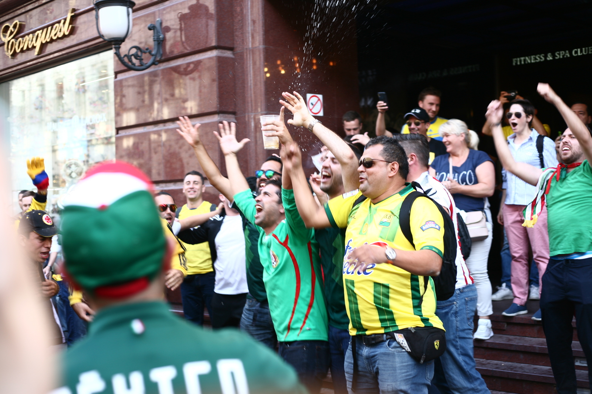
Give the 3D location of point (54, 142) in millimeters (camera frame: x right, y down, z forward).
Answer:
(-4409, -990, 11094)

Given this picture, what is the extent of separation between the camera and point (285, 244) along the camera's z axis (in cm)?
421

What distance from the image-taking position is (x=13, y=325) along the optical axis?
1.01 metres

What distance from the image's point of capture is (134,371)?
131cm

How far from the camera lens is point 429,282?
12.3 ft

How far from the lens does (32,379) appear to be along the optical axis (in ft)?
3.41

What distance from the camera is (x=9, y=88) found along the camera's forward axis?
11969 millimetres

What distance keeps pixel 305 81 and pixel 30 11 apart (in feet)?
19.7

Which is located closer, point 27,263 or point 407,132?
point 27,263

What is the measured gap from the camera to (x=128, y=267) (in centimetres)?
133

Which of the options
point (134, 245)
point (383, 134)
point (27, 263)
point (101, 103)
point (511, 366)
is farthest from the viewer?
point (101, 103)

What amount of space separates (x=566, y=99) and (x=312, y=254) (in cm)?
898

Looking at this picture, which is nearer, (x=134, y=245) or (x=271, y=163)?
(x=134, y=245)

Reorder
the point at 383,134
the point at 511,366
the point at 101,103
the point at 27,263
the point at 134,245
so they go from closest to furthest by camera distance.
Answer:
the point at 27,263 < the point at 134,245 < the point at 511,366 < the point at 383,134 < the point at 101,103

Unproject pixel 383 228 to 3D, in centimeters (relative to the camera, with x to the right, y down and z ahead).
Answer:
(53, 19, 365)

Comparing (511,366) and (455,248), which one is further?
(511,366)

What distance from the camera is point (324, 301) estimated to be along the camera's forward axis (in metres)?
4.22

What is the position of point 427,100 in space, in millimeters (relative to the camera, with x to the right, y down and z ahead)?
(1522, -1118, 7047)

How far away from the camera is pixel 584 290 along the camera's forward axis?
445 cm

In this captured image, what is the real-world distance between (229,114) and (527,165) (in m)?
3.83

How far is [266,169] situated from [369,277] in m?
2.66

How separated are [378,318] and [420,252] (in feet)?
1.68

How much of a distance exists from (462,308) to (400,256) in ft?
5.49
